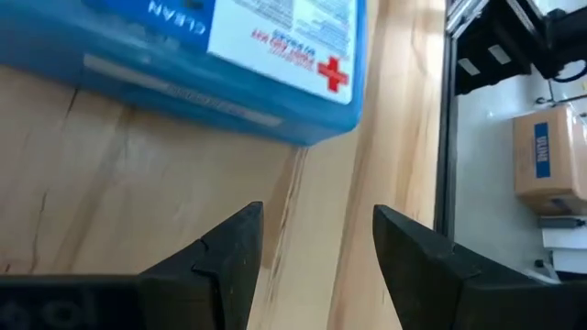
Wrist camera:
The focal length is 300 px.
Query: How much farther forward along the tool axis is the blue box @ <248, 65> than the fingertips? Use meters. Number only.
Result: 0.023
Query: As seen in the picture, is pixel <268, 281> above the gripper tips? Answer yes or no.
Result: No
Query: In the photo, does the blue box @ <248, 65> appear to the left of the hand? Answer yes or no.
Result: Yes
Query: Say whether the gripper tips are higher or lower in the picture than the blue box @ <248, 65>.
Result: Lower
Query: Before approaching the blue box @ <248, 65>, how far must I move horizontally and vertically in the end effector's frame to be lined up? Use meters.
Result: 0.028 to the left; 0.053 up
